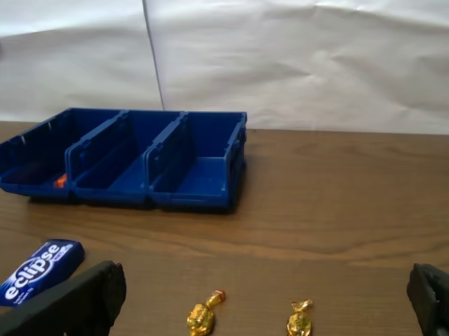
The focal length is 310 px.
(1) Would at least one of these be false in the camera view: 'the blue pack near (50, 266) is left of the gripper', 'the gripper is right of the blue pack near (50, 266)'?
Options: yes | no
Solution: no
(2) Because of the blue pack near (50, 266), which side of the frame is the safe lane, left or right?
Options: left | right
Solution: right
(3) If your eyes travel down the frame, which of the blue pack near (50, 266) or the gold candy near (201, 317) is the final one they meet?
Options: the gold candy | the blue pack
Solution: the gold candy
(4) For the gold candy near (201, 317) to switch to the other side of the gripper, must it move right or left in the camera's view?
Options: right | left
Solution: right
